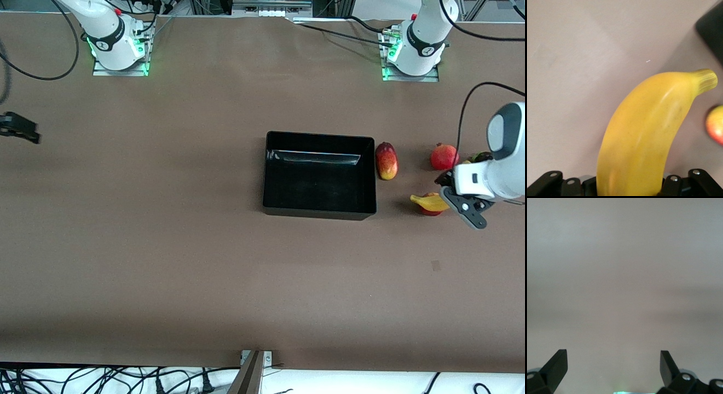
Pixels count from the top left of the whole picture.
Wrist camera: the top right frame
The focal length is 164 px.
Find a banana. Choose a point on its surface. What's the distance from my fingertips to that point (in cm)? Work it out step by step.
Where the fingertips would meet: at (630, 164), depth ≈ 16.4 cm
Banana: at (644, 139), depth ≈ 9.3 cm
Forward = object depth - fingertip depth = 9.3 - 16.4 = -7.1 cm
Right of the fingertips ≈ 1.2 cm
Down from the fingertips ≈ -4.1 cm
Straight-line distance = √(forward² + right² + down²) = √((-7.1)² + 1.2² + (-4.1)²) = 8.3 cm
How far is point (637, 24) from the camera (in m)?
0.261
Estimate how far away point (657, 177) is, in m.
0.097
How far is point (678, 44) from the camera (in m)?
0.277
